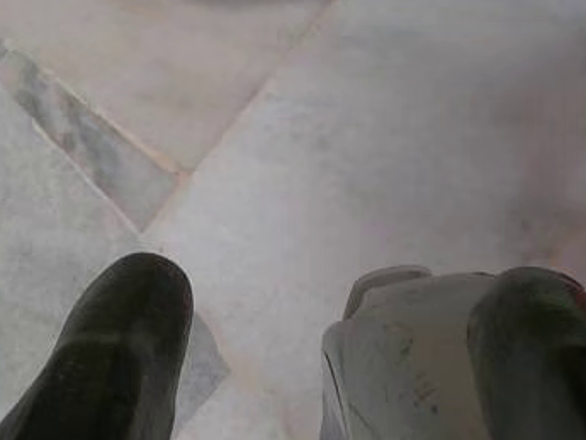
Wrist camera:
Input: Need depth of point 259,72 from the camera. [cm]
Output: approximately 58.6cm
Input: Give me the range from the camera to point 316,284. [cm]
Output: approximately 53.5cm
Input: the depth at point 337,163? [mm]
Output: approximately 563mm
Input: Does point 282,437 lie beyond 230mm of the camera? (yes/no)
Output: yes
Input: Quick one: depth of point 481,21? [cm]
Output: approximately 59.4cm
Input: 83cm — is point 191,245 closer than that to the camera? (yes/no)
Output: yes
